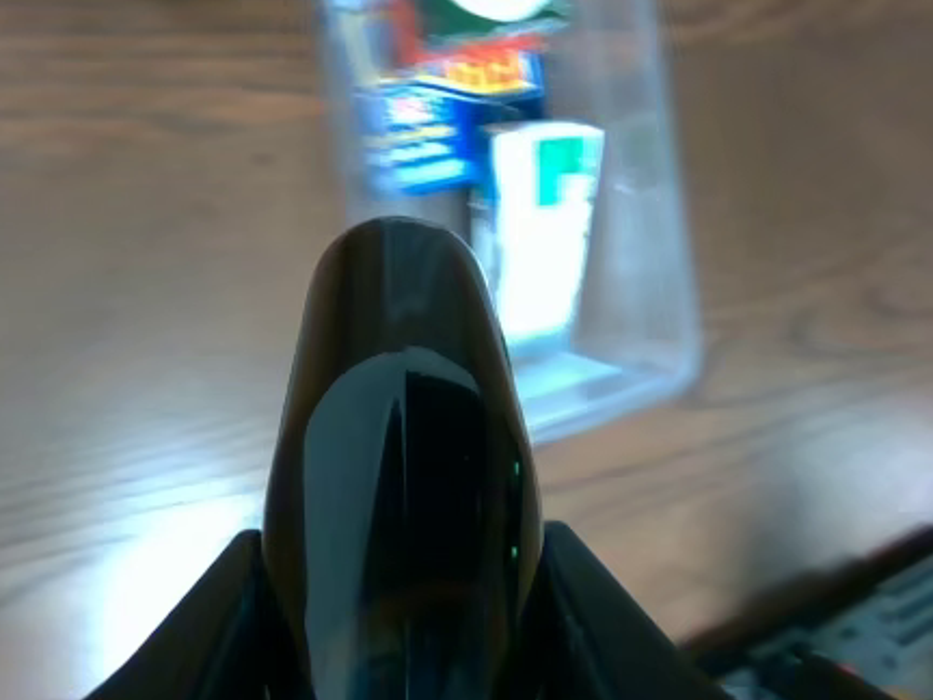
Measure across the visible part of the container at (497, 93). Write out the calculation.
Real size ≈ 16.2 cm
Edges: (346, 194), (671, 151)
Size in the image = √((671 - 346)² + (194 - 151)²) = 328 px
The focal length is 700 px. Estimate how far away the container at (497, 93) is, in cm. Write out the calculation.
Distance from the camera = focal length × real size / size in the image = 700 × 16.2 / 328 = 34.6 cm
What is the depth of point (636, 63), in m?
0.312
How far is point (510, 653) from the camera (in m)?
0.075
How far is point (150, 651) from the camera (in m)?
0.062
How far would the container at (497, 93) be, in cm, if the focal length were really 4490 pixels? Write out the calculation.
Distance from the camera = focal length × real size / size in the image = 4490 × 16.2 / 328 = 221.8 cm
